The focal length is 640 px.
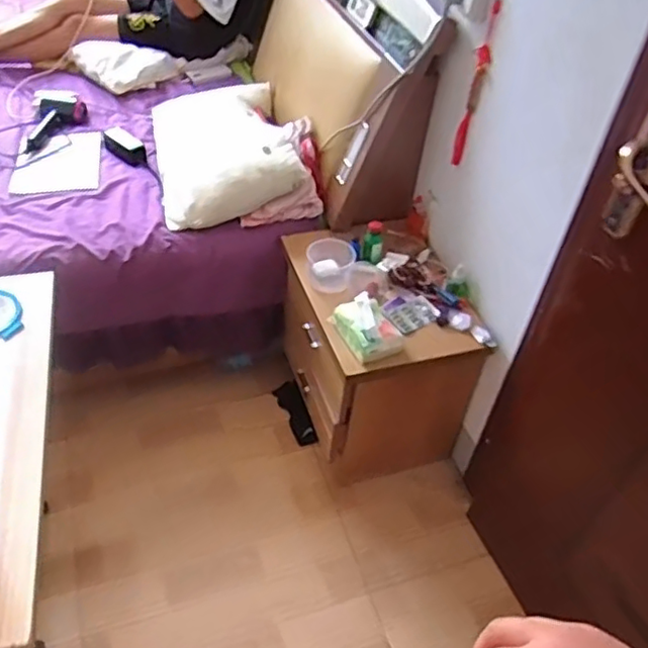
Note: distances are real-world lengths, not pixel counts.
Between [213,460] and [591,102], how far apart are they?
117.1cm

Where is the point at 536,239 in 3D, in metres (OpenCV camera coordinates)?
(0.389, -0.155, 1.172)

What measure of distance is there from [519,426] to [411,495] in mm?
308

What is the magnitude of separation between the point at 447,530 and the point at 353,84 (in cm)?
106.0

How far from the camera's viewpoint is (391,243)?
1.487m

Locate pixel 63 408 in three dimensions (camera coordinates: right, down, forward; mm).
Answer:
(-635, 207, 1541)

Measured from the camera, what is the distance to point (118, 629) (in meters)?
1.294

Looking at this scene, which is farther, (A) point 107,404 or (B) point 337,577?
(A) point 107,404

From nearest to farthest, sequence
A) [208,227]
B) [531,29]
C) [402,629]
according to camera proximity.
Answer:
[531,29], [402,629], [208,227]

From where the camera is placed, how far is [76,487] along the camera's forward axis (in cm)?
150.3

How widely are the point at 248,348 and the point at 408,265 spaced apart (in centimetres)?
51.4

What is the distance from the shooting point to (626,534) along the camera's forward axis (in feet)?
4.257

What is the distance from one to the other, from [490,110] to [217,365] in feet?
2.999

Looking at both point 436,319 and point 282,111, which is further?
point 282,111

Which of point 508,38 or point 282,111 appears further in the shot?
point 282,111

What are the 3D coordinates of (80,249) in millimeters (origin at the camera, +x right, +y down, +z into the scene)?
(-532, -163, 1386)

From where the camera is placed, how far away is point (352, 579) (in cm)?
135.0

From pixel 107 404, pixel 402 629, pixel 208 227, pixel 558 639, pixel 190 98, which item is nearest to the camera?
pixel 558 639

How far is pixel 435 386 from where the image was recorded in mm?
1459

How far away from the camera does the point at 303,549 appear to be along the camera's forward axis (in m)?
1.424

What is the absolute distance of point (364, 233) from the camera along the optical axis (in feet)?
4.766

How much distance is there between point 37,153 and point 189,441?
84.3 cm

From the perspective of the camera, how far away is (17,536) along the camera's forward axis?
85.1 cm
